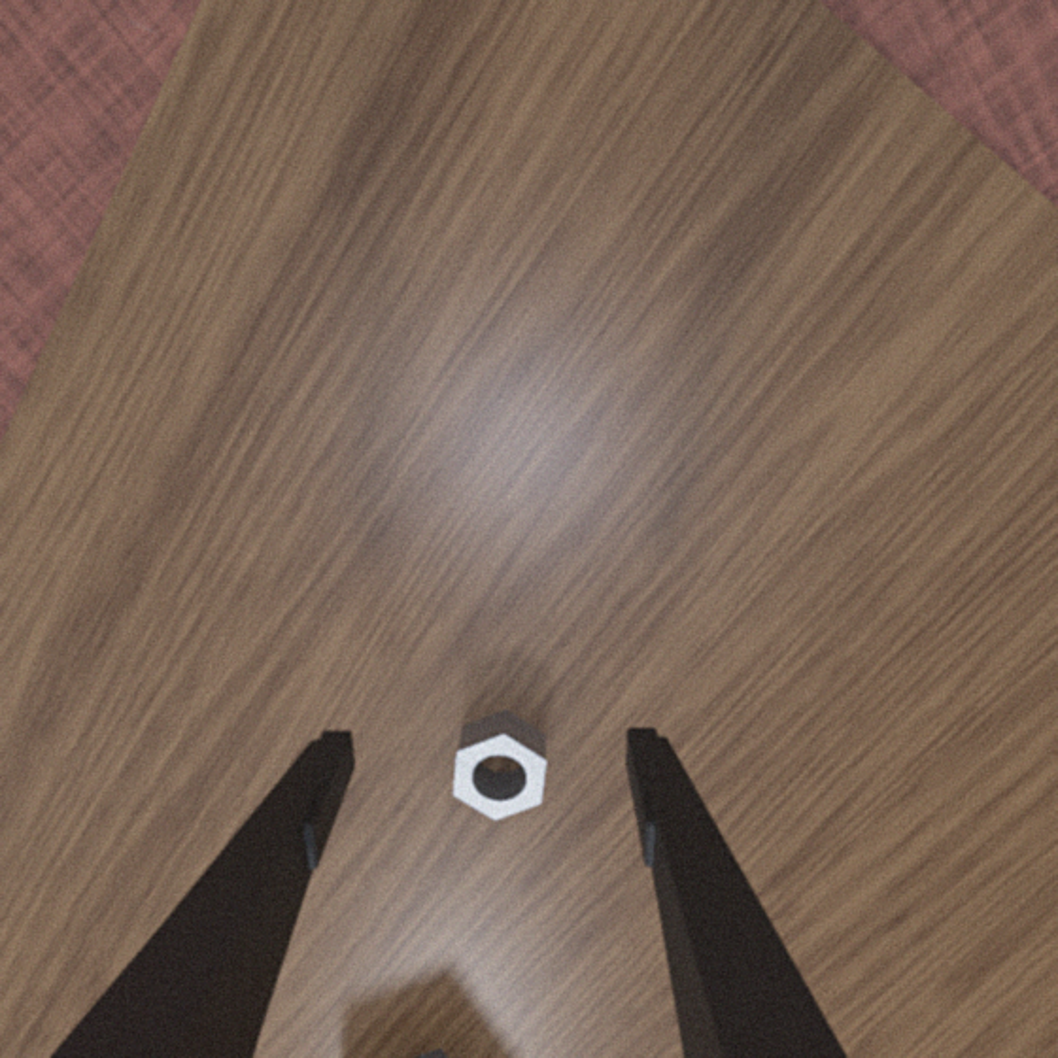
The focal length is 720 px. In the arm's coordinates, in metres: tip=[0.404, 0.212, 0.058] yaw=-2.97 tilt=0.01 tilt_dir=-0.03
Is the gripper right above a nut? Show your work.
Nut: at (501, 784)
Where the gripper would land: (497, 687)
Offset right in the image ~ 0.001 m
Offset up in the image ~ -0.023 m
Image right, in the arm's axes = (cos(yaw), sin(yaw)) = (cos(-2.97), sin(-2.97)) = (-0.985, -0.171)
Image up, in the arm's axes = (-sin(yaw), cos(yaw)) = (0.171, -0.985)
Move = offset right * image right + offset up * image up = 0.001 * (-0.985, -0.171) + (-0.023) * (0.171, -0.985) = (-0.005, 0.022) m
Goal = tip + move = (0.404, 0.212) + (-0.005, 0.022) = (0.399, 0.234) m
Length of the move = sqrt((-0.005)**2 + 0.022**2) = 0.023 m
Lined up (within 0.02 m)? 0.023 >= 0.02, so no
